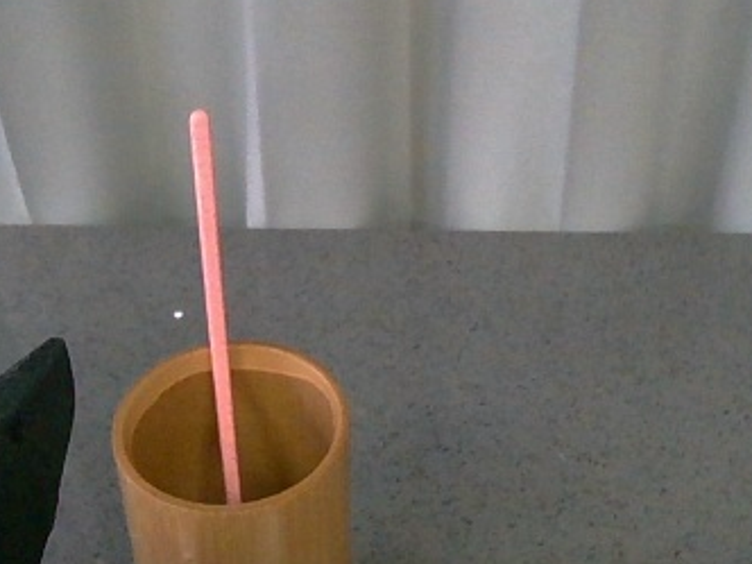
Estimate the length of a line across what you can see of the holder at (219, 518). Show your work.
True span ≈ 7.5 cm
Opposite edges: (128, 520), (348, 517)
Span in pixels = sqrt((348 - 128)^2 + (520 - 517)^2) = 220 px
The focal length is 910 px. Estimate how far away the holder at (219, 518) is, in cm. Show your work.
Depth = focal length * true span / span in pixels = 910 * 7.5 / 220 = 31.0 cm
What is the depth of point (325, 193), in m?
0.64
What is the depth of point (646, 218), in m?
0.65
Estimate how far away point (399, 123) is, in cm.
63.1
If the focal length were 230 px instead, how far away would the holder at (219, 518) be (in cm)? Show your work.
Depth = focal length * true span / span in pixels = 230 * 7.5 / 220 = 7.8 cm
